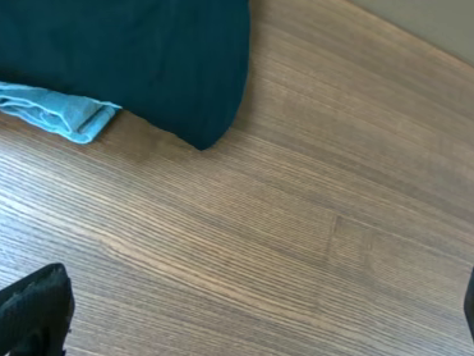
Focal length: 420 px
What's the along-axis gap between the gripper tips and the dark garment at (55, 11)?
approx. 212 millimetres
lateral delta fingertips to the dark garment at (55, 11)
left 145 millimetres
